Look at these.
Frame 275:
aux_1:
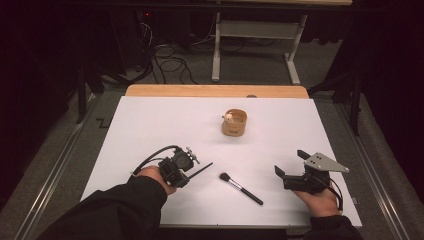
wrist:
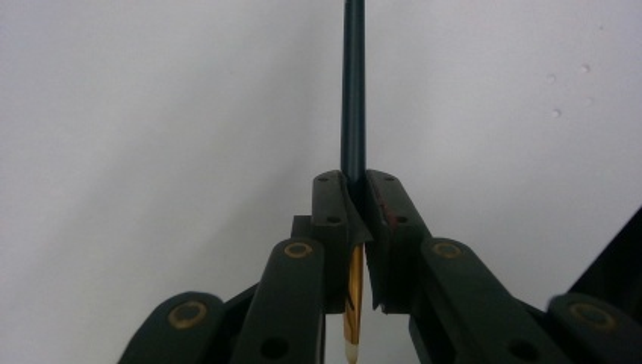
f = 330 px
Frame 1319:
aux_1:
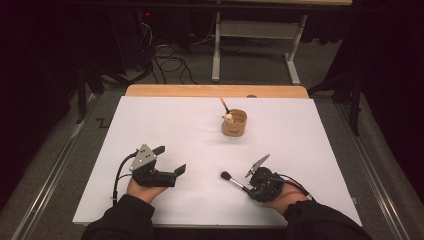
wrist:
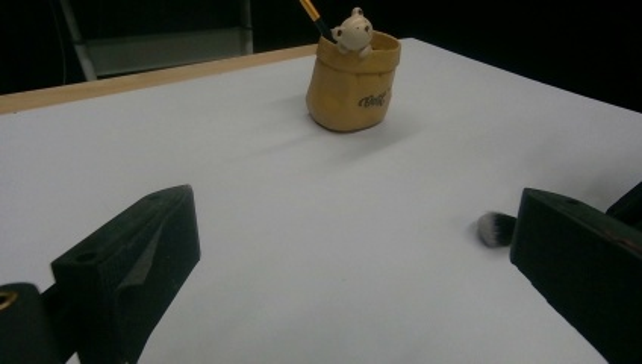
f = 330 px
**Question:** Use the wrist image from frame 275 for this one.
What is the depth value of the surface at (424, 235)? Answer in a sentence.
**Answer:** The surface at (424, 235) appears at a camera distance of 7.7 cm.

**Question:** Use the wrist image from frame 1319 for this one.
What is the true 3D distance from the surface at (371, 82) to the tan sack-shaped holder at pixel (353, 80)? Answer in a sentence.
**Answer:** The distance separating the surface at (371, 82) and the tan sack-shaped holder at pixel (353, 80) is roughly 1.8 cm.

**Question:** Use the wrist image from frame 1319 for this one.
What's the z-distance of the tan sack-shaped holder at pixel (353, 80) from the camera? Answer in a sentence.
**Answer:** Along the camera's viewing axis, the tan sack-shaped holder at pixel (353, 80) is 28.5 cm out.

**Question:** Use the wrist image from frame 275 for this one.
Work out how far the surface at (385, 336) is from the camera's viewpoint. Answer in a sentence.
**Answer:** The depth at the surface at (385, 336) is 15.5 cm.

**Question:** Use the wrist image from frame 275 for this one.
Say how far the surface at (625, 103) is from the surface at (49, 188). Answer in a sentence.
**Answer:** The surface at (49, 188) lies at a distance from the surface at (625, 103) of about 27.1 cm.

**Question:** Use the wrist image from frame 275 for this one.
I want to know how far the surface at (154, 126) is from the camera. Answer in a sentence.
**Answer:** Along the camera's viewing axis, the surface at (154, 126) is 15.5 cm out.

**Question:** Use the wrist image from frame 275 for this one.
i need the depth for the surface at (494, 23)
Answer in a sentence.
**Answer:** The depth of the surface at (494, 23) is 14.5 cm.

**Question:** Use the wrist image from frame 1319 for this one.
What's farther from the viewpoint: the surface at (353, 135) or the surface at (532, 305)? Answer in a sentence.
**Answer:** Comparing the surface at (353, 135) with the surface at (532, 305), the object at greater depth is the surface at (353, 135).

